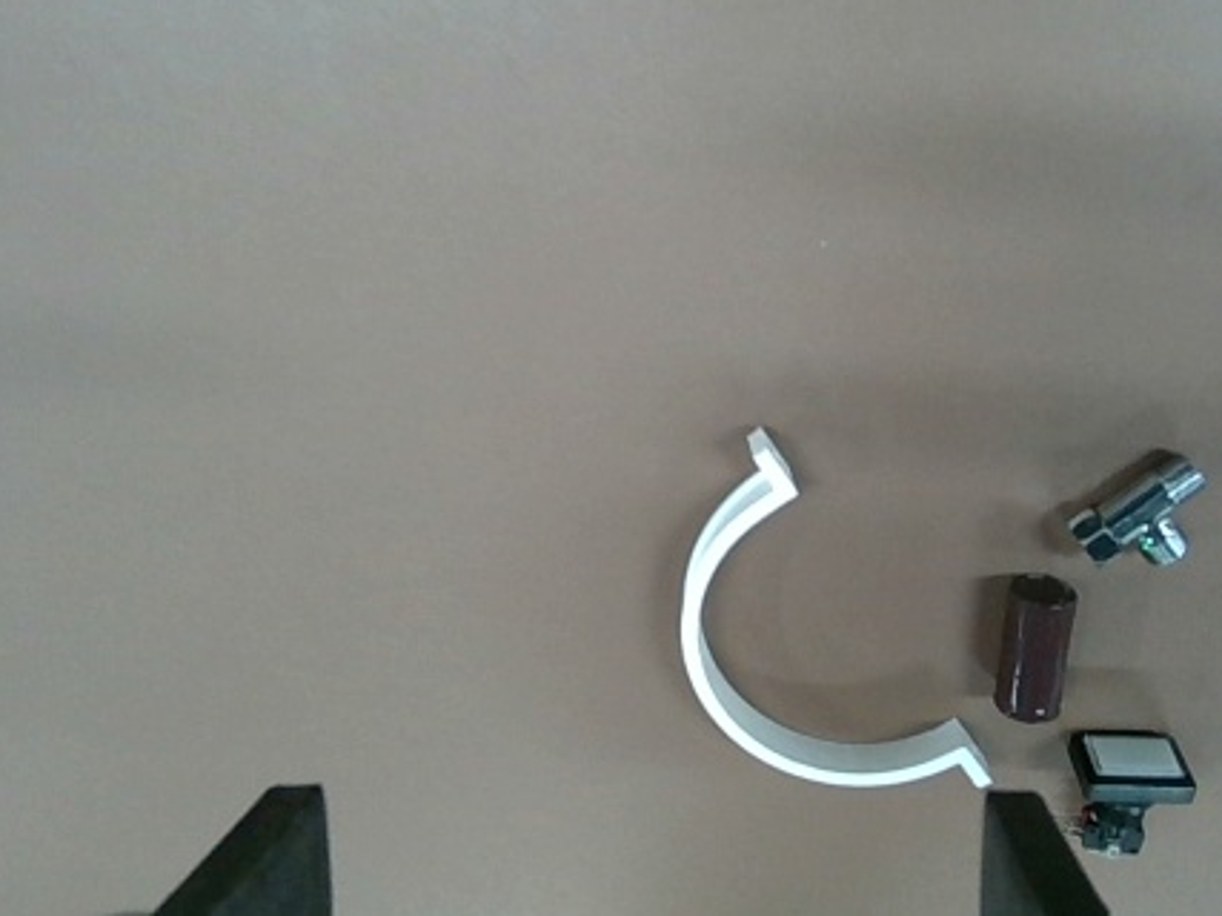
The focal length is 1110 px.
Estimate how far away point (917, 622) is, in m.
0.513
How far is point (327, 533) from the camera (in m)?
0.499
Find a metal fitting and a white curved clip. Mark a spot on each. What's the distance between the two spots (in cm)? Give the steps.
Metal fitting: at (1126, 519), depth ≈ 47.6 cm
White curved clip: at (934, 751), depth ≈ 52.1 cm
Difference across the image ≈ 13.5 cm
Depth difference = 52.1 - 47.6 = 4.5 cm
Distance = sqrt(difference across the image^2 + depth difference^2) = sqrt(13.5^2 + 4.5^2) = 14.2 cm
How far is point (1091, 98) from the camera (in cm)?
43.5
